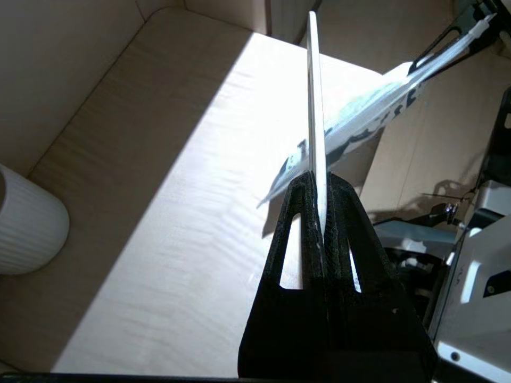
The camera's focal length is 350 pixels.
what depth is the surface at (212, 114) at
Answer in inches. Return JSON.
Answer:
{"answer_in": 17.5}
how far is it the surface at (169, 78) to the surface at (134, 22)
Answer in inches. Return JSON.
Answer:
{"answer_in": 4.0}
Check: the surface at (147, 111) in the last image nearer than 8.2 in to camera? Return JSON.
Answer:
{"answer": false}
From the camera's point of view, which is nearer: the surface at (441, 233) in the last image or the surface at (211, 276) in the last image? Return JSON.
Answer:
{"answer": "surface at (211, 276) in the last image"}
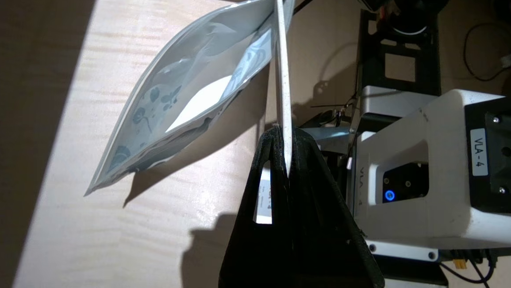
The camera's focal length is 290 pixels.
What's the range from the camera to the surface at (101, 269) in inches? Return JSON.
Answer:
{"answer_in": 10.6}
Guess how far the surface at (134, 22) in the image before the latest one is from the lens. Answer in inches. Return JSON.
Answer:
{"answer_in": 19.5}
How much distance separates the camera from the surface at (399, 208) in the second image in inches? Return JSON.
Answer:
{"answer_in": 13.4}
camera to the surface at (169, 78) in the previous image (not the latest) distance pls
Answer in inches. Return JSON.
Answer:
{"answer_in": 18.5}
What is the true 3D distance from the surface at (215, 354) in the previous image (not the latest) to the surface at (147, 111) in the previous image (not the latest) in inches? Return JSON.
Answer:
{"answer_in": 11.9}
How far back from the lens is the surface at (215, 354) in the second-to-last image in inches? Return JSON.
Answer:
{"answer_in": 13.3}
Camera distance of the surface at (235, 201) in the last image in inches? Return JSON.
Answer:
{"answer_in": 11.9}
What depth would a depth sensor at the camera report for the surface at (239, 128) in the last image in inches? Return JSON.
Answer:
{"answer_in": 12.8}
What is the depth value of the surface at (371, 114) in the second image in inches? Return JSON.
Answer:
{"answer_in": 19.8}
